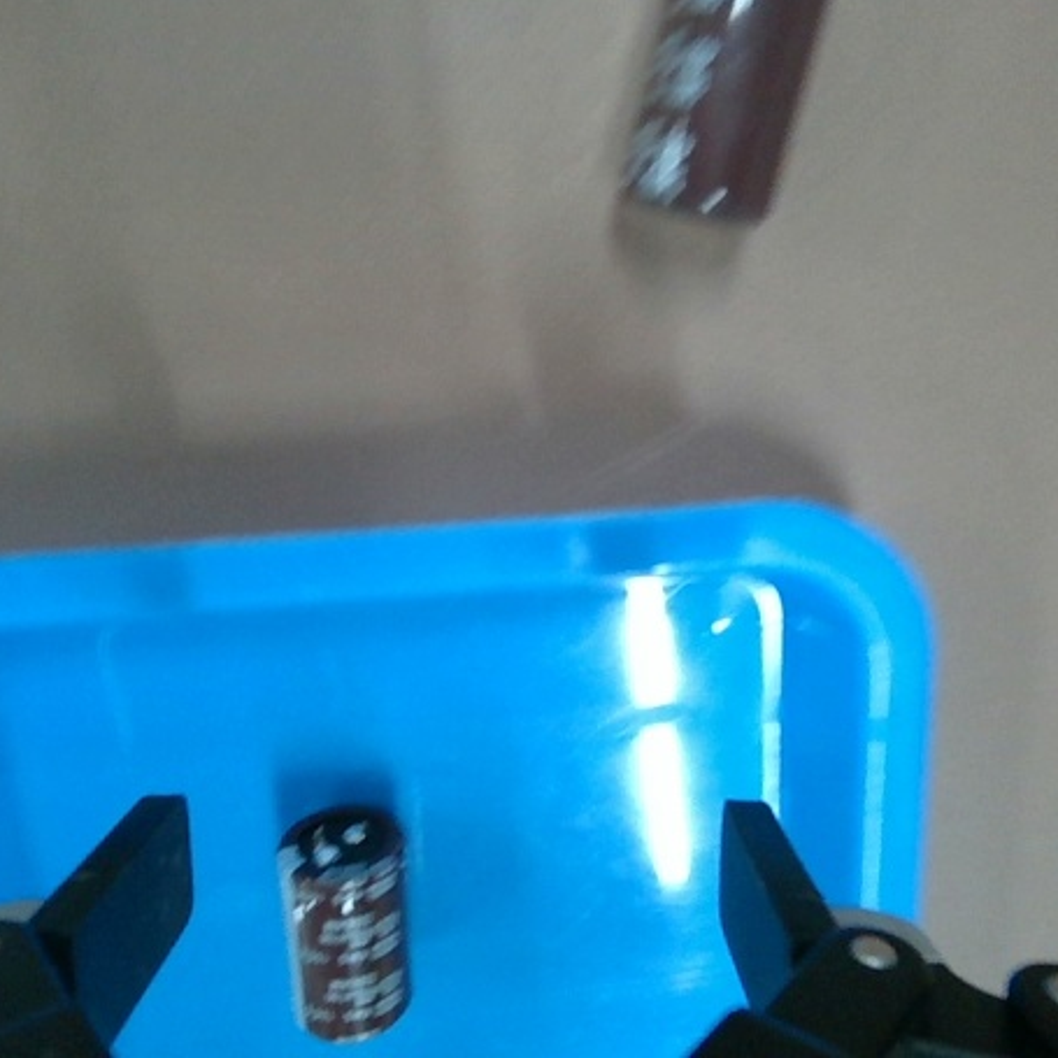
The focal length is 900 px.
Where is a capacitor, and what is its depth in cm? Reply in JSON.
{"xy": [345, 921], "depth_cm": 20.3}
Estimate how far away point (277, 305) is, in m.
0.196
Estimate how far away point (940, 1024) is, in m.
0.099
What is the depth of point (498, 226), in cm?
19.3
